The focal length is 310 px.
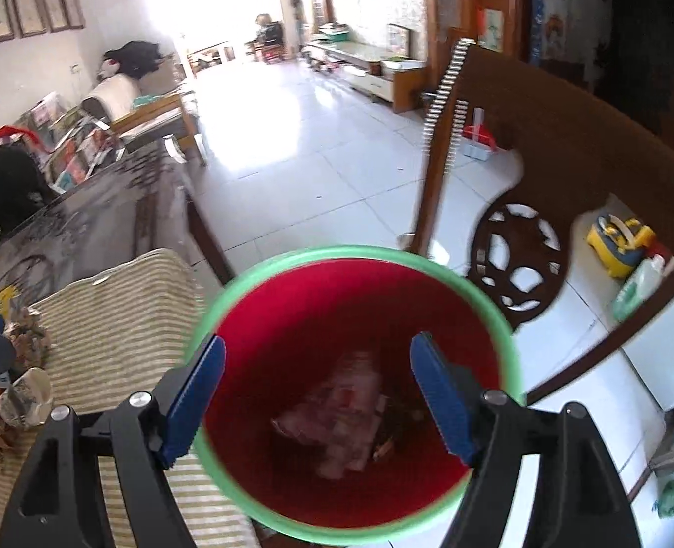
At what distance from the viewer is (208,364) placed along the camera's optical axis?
0.317 ft

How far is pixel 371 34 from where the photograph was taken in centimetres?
238.5

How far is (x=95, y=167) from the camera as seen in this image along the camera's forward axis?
117.9 cm

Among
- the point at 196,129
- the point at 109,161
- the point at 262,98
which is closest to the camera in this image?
the point at 109,161

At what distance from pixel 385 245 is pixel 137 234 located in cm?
106.7

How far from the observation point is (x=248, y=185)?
5.711 feet

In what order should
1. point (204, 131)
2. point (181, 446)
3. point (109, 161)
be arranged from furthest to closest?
1. point (204, 131)
2. point (109, 161)
3. point (181, 446)

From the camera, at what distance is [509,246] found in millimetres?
364

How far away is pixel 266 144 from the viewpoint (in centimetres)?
204.4

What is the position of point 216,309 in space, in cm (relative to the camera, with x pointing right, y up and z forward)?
(-9.6, -2.9, 23.1)

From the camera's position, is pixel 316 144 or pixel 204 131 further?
pixel 204 131

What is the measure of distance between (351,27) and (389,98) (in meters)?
1.427

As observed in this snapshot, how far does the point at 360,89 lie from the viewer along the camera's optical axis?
8.114ft

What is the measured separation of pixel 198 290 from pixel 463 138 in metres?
1.897

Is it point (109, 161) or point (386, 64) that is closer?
point (109, 161)

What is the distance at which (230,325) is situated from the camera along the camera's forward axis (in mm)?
238

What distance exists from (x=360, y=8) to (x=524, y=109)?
324.9cm

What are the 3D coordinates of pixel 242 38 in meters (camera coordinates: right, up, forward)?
(-1.504, 3.879, 3.759)

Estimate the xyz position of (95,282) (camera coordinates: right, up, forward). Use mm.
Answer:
(-346, -18, 340)

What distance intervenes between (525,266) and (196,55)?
564.7cm

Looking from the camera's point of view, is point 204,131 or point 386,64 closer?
point 386,64

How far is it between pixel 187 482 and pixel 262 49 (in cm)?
517.9

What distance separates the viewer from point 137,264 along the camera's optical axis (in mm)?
351
